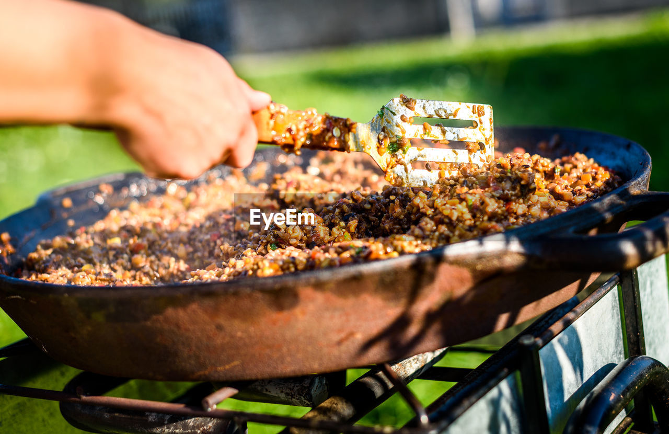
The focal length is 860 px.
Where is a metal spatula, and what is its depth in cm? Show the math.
Pixel: (388, 135)
Edges: (257, 127), (492, 143)
Size in pixels = sqrt((492 - 257)^2 + (143 - 127)^2) = 236 px
Real size ≈ 19.0 cm
Distance from the camera = focal length * real size / size in pixels = 860 * 19.0 / 236 = 69.2 cm
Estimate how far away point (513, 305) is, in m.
0.61
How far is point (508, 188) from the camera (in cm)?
64.2
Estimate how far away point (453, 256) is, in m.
0.56
